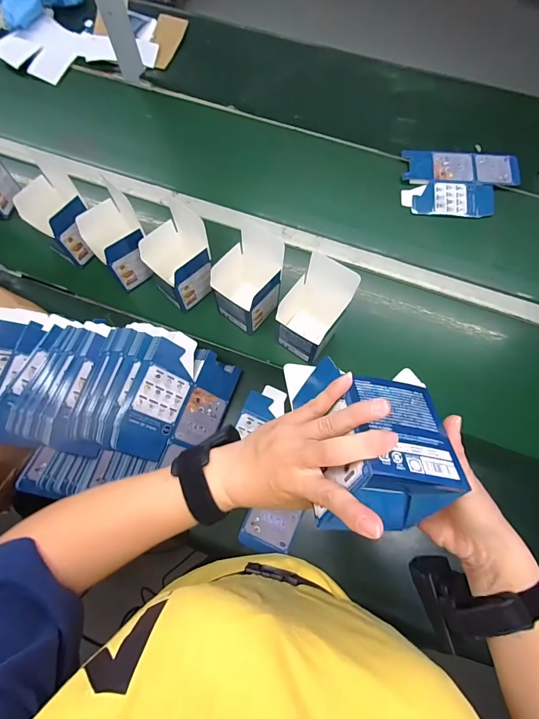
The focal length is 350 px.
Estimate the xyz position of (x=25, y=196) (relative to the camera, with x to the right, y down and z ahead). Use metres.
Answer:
(-0.400, -0.268, 0.580)

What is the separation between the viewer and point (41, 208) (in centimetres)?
60.4

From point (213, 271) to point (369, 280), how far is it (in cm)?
31.1

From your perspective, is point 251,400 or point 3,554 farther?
point 251,400

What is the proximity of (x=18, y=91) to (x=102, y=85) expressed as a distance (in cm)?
18.8

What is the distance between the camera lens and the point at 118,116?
0.779 m

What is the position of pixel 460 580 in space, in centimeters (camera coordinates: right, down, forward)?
(16.8, 19.4, 31.1)

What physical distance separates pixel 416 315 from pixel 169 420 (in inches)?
19.03

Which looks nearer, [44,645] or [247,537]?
[44,645]

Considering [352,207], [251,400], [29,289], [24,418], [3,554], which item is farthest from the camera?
[352,207]

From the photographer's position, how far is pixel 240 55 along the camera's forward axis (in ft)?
2.748

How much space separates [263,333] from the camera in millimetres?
659

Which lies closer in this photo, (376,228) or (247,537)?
(247,537)

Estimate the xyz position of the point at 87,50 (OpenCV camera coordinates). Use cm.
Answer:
(-42.6, -72.4, 82.7)

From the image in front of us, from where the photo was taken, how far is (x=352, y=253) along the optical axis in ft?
2.260

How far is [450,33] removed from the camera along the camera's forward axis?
74.57 inches

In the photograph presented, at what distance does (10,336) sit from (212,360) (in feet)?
0.892

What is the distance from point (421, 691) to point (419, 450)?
0.135m

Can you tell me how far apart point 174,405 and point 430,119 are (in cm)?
88.9

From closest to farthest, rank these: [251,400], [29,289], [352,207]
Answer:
[251,400], [29,289], [352,207]

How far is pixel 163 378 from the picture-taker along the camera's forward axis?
50.1cm

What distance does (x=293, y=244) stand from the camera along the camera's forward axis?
706 millimetres

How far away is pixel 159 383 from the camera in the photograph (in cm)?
49.7
